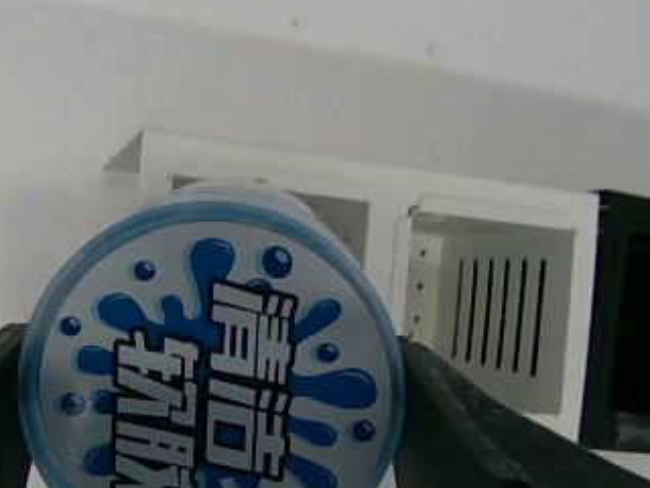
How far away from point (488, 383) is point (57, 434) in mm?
274

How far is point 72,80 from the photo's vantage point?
381 mm

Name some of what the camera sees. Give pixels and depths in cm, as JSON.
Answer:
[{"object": "white organiser", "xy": [500, 208], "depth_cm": 31.7}]

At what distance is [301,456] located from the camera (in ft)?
0.424

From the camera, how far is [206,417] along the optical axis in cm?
12.7

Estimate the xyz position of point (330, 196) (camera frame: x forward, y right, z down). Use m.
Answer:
(0.290, 0.001, -0.017)

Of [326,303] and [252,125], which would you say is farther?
[252,125]

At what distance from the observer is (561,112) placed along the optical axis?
1.606ft

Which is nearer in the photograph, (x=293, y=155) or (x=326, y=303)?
(x=326, y=303)

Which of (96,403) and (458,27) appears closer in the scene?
(96,403)

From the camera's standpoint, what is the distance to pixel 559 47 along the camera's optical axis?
490mm

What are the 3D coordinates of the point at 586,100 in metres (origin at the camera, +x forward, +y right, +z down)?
(0.496, 0.155, -0.086)

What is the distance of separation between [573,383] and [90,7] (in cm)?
28.1

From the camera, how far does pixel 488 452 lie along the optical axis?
91 millimetres

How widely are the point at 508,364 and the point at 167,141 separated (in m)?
0.182

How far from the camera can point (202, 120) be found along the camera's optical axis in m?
0.406

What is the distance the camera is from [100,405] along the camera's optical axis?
12.5 cm

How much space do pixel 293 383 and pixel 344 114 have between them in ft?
1.056
